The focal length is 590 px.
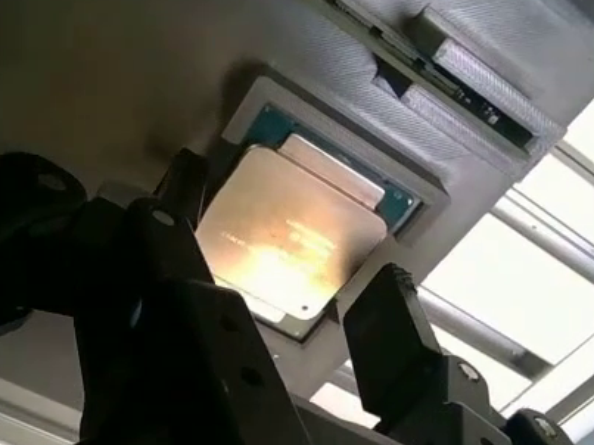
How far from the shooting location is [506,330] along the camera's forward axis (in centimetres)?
19.4

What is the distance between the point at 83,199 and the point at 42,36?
0.052m

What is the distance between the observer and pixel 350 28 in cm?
12.9

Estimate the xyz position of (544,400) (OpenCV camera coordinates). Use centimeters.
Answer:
(8.9, 6.4, 21.1)

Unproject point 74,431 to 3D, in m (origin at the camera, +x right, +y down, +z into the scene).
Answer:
(-0.082, 0.077, 0.204)

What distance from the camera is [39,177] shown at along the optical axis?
10.2 cm

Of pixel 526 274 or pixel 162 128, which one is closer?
pixel 162 128

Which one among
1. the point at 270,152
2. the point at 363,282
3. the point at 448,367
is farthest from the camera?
the point at 363,282

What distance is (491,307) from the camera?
7.46 inches

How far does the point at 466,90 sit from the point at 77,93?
91 mm

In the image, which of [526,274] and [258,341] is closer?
[258,341]

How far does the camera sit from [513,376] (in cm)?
20.4

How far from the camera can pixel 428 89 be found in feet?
0.395

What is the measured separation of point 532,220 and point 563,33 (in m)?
0.055

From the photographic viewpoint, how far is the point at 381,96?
14.7 cm

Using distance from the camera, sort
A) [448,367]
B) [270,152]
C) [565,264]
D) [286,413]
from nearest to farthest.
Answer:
[286,413]
[448,367]
[270,152]
[565,264]

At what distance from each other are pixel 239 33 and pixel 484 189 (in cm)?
7.6

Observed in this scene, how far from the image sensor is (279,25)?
138mm

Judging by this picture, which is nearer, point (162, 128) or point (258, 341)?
point (258, 341)

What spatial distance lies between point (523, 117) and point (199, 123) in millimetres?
75

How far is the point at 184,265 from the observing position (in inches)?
3.83

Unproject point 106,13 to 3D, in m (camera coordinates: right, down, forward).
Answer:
(-0.044, -0.048, 0.134)

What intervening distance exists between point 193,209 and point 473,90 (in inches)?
2.53
